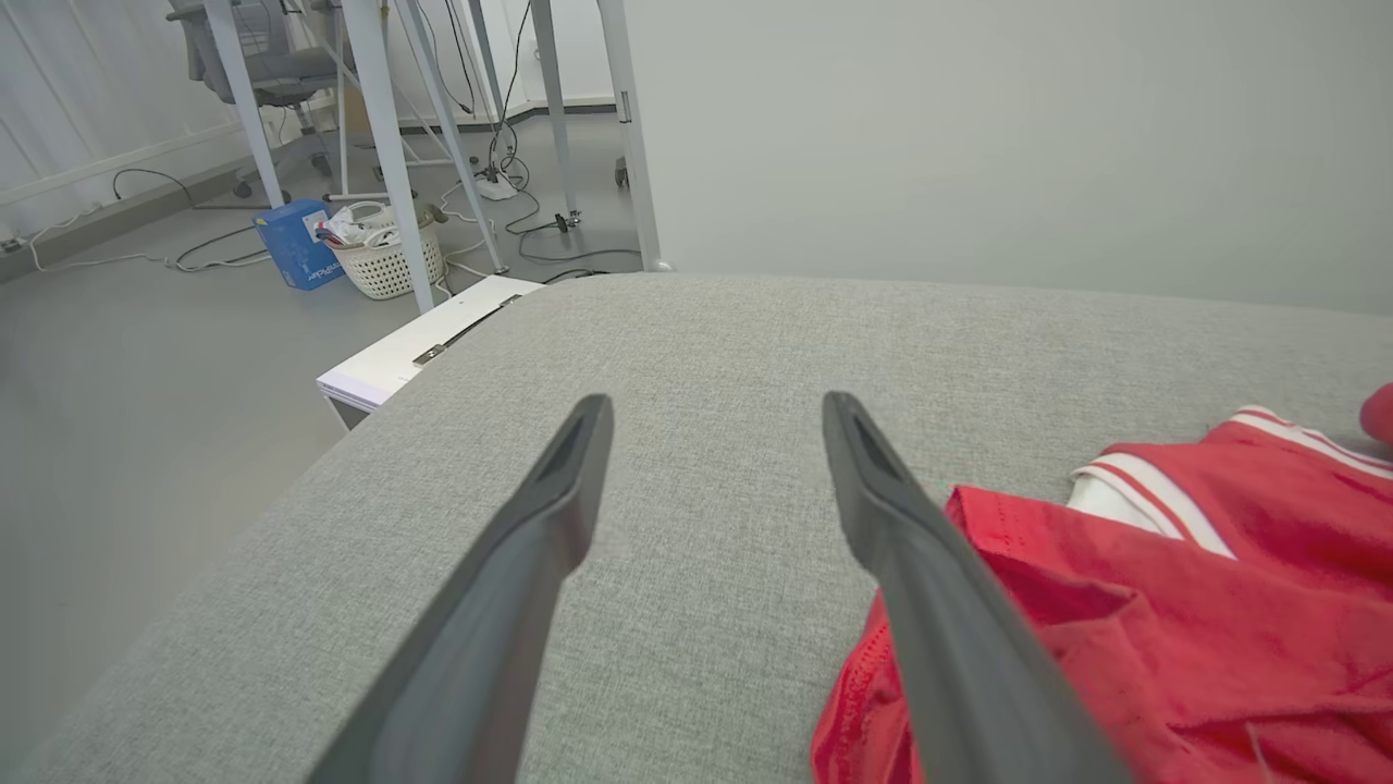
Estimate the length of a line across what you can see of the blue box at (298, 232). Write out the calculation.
Real size ~ 20.4 cm
Opposite edges: (287, 204), (318, 285)
Size in the image = sqrt((318 - 287)**2 + (285 - 204)**2) = 87 px
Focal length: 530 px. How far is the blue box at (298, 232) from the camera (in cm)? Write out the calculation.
Distance = focal length * real size / size in the image = 530 * 20.4 / 87 = 124.3 cm
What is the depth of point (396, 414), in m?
0.326
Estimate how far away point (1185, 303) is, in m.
0.327
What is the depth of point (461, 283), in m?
1.289
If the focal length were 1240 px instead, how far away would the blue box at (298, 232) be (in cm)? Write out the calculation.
Distance = focal length * real size / size in the image = 1240 * 20.4 / 87 = 290.8 cm
